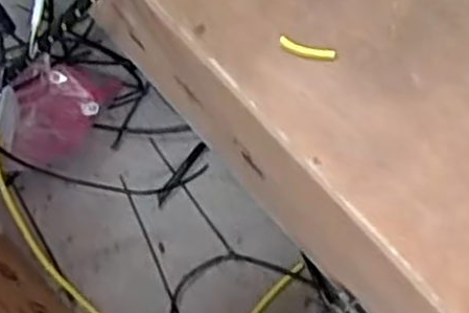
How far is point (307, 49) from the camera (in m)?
0.352
